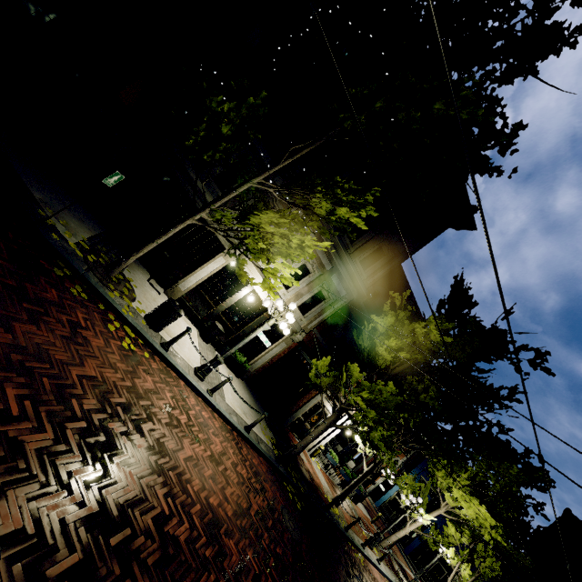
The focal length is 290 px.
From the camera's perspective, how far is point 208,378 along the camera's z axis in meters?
9.57

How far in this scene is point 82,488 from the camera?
3398mm

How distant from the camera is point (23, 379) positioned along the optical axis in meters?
3.63

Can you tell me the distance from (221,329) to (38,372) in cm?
814

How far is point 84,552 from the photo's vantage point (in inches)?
117

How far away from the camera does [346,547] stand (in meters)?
11.9

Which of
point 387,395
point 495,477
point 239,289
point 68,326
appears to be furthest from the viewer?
point 495,477

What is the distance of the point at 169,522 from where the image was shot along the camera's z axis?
168 inches

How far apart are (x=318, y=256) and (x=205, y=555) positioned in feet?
35.0

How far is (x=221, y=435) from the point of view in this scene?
26.1ft

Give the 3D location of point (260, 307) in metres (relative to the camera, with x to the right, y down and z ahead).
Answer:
(-1.37, 0.76, 13.13)

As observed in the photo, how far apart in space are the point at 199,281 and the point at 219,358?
4.11 metres

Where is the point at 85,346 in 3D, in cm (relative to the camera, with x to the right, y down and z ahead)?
(-365, 97, 516)

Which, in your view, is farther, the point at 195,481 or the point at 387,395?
the point at 387,395

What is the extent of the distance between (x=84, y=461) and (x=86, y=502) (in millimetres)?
494

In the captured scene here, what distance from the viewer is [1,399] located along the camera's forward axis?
323 centimetres

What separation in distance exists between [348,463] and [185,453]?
118ft

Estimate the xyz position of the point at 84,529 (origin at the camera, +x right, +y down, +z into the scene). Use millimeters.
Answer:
(-2218, 2559, 3119)

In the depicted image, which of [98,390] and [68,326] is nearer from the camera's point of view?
[98,390]

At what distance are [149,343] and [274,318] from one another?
138 inches

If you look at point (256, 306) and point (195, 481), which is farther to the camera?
point (256, 306)

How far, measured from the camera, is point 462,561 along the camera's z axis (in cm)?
2403

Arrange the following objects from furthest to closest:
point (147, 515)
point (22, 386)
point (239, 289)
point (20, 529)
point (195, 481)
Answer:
1. point (239, 289)
2. point (195, 481)
3. point (147, 515)
4. point (22, 386)
5. point (20, 529)
